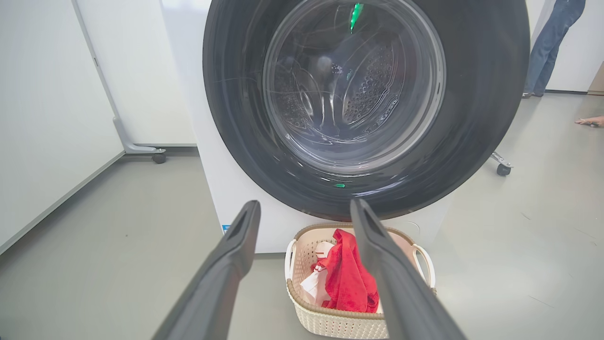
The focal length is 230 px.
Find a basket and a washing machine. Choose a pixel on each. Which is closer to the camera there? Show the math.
Basket: at (328, 322), depth ≈ 36.1 cm
Washing machine: at (353, 96), depth ≈ 43.2 cm
Compare the depths: 36.1 < 43.2
Closer to the camera: basket
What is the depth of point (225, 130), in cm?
39.7
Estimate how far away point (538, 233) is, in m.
0.679
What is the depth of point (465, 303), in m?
0.497
